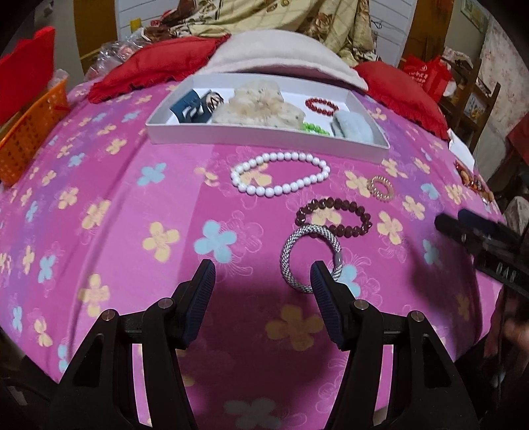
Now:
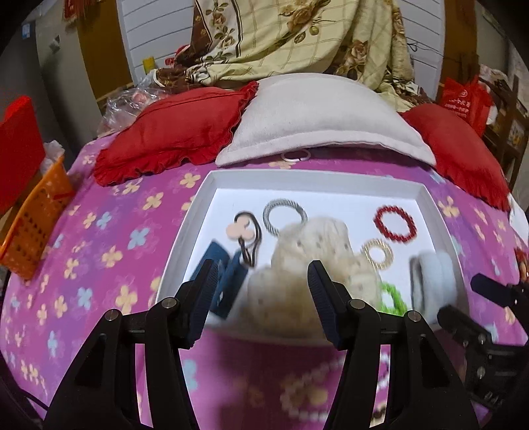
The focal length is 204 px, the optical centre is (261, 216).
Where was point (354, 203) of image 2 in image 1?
[292, 96]
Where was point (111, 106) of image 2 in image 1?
[103, 54]
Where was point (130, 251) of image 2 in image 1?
[123, 123]
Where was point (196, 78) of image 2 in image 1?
[178, 35]
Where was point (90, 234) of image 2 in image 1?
[85, 127]
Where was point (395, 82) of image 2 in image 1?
[354, 50]
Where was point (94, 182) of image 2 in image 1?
[88, 103]
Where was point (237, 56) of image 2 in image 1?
[216, 19]
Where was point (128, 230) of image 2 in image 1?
[122, 115]
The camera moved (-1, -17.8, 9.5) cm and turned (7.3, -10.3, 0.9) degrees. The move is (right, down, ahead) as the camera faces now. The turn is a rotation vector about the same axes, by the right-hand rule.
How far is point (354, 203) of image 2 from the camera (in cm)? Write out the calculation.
In image 1: (292, 96)
Lens distortion: too large to triangulate
Depth by eye ≈ 27.2 cm
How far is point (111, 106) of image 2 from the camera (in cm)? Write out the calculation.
In image 1: (103, 54)
Lens distortion: too large to triangulate
Depth by eye ≈ 50.6 cm
